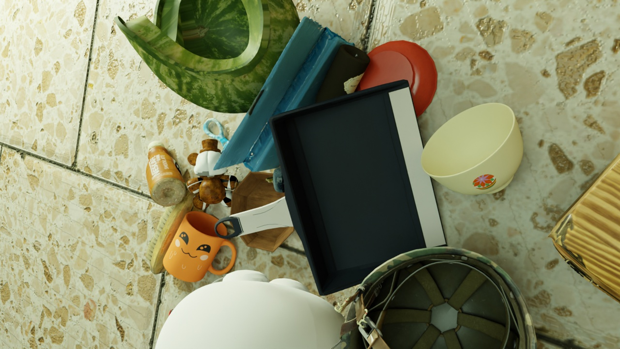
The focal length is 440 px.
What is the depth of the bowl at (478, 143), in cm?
53.3
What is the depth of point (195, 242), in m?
0.734
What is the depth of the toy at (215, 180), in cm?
75.5
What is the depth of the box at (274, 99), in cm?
62.2
